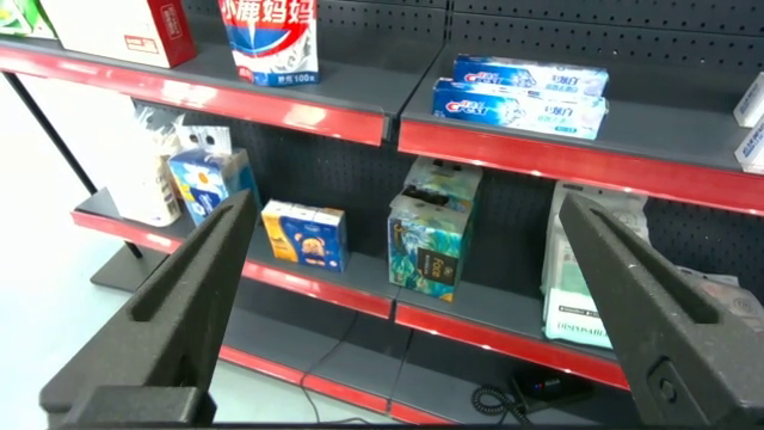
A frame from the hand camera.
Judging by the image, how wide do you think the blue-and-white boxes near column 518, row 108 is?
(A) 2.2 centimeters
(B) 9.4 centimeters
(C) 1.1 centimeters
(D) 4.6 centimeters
D
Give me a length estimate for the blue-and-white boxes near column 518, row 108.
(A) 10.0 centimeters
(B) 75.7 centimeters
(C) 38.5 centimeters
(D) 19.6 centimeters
D
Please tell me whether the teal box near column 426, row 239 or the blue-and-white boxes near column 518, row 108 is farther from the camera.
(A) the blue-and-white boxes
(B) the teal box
B
